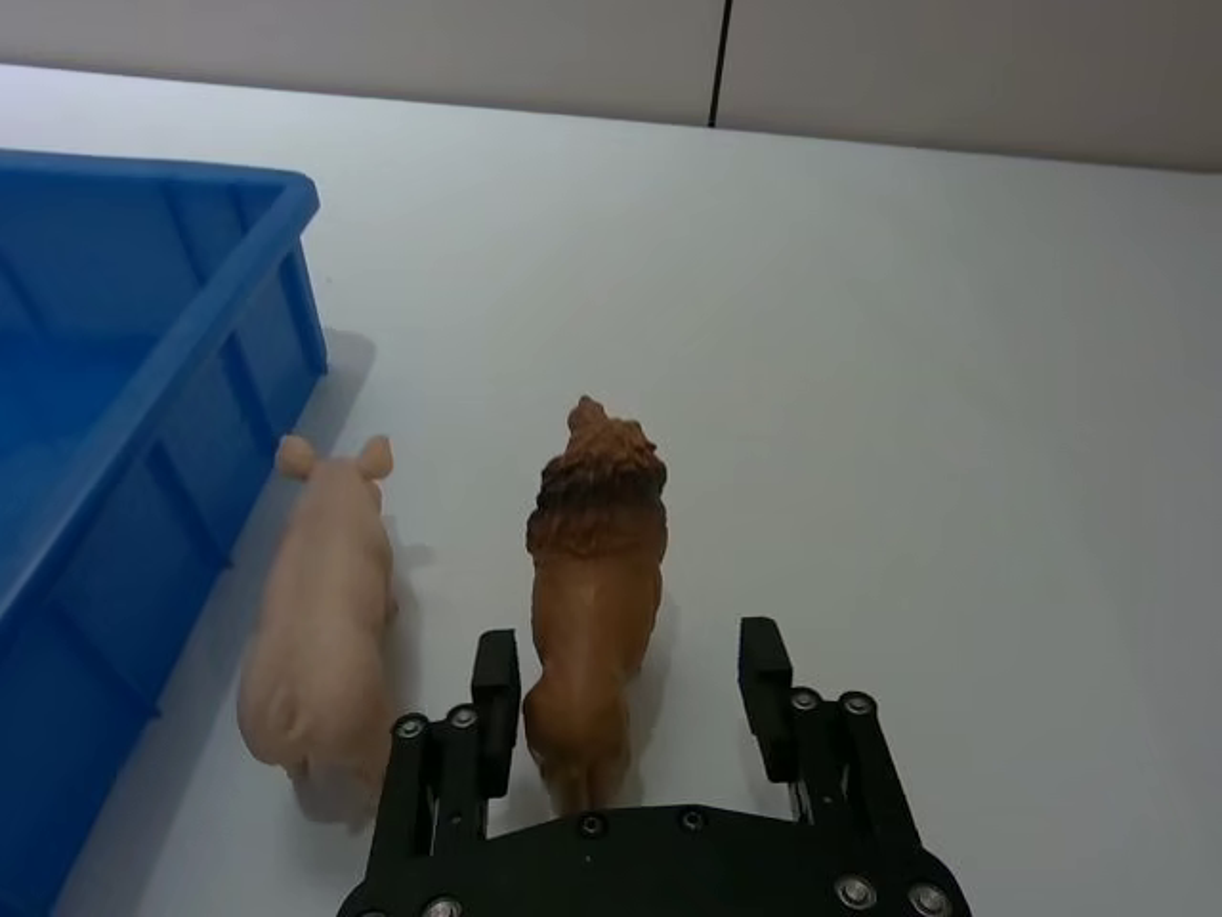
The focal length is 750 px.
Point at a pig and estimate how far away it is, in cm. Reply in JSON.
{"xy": [316, 707], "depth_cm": 14.9}
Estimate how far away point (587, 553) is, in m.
0.166
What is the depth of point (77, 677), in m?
0.164
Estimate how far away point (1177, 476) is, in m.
0.277
